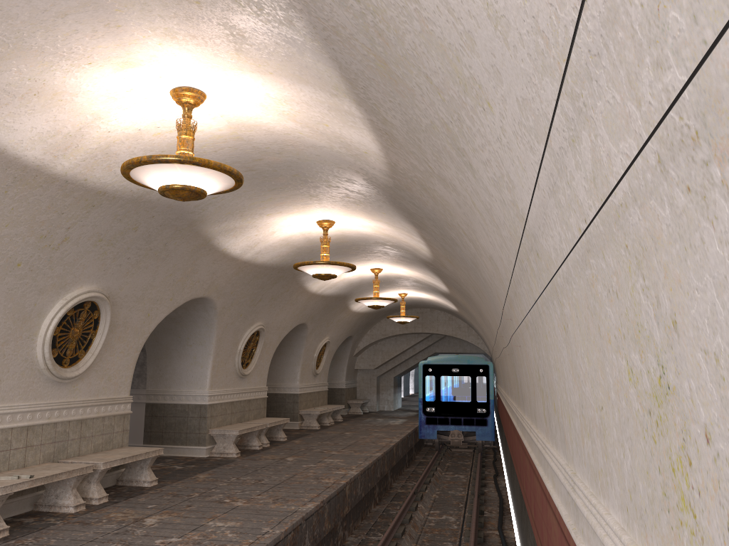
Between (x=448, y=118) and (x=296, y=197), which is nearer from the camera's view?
(x=448, y=118)

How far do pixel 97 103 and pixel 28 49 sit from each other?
0.90 meters

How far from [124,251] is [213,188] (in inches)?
126

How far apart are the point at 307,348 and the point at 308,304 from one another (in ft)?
8.74

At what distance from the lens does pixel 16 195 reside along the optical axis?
19.6 feet

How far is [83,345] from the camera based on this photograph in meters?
8.16

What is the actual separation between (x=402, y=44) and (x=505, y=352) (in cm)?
685

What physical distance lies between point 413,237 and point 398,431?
29.9ft

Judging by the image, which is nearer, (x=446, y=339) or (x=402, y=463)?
(x=402, y=463)

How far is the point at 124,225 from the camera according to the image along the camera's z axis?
757cm

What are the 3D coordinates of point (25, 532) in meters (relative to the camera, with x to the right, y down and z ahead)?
(-3.40, 2.60, 6.32)

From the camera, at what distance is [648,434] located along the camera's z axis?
4.36 ft

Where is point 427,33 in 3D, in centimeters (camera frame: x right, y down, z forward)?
(23, -88, 231)

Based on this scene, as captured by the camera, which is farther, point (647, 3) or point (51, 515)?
point (51, 515)

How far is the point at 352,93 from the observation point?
4.33 meters

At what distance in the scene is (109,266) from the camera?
7960 millimetres

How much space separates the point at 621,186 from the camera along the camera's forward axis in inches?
44.2

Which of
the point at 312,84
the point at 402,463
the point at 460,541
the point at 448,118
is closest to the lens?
the point at 448,118

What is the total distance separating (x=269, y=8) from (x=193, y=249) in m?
6.06

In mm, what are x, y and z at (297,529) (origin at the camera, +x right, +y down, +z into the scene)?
(-737, 2842, 6991)

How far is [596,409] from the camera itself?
1936 mm

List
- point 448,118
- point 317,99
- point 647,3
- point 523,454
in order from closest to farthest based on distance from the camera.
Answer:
1. point 647,3
2. point 448,118
3. point 317,99
4. point 523,454

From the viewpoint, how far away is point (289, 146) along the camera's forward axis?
664cm
